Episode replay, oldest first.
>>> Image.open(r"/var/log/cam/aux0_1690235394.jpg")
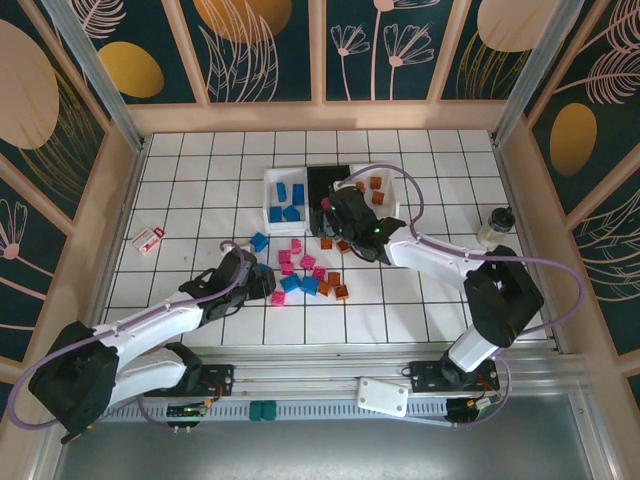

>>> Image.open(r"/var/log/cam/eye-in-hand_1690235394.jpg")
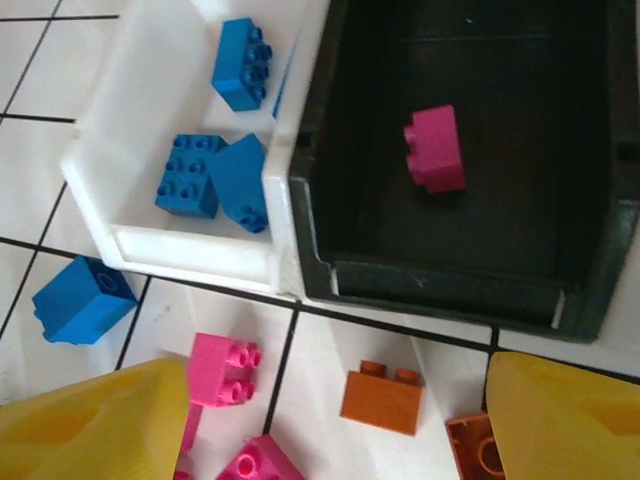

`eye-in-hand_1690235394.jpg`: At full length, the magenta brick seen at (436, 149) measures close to 4.2 cm.
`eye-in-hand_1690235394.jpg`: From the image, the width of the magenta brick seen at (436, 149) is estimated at 2.5 cm.
